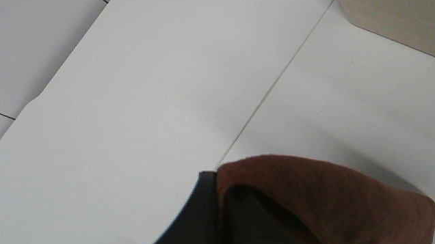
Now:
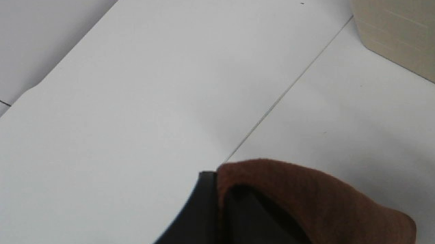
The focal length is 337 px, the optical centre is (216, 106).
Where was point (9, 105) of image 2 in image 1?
[13, 118]
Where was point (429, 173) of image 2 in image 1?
[424, 139]
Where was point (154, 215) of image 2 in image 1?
[166, 208]
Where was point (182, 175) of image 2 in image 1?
[189, 168]
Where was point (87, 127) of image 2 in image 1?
[91, 132]
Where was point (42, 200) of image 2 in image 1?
[57, 206]
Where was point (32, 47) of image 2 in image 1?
[29, 60]
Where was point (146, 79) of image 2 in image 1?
[144, 79]
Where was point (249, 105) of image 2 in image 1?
[245, 93]
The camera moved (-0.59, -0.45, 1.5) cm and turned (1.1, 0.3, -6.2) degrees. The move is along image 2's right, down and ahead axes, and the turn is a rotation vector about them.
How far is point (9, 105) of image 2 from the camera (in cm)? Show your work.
Same point in image 1: (13, 118)
Lens distortion: small
Corrected for the turn = (13, 118) rotated by (-1.1, -0.3, 6.2) degrees = (10, 102)
Disparity in y = 102 - 105 = -3 px, too small to triangulate
Depth by eye ~ 89.6 cm
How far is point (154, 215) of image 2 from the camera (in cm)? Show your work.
Same point in image 1: (166, 208)
Lens distortion: small
Corrected for the turn = (166, 208) rotated by (-1.1, -0.3, 6.2) degrees = (153, 209)
Disparity in y = 209 - 215 = -6 px, too small to triangulate
Depth by eye ~ 53.7 cm
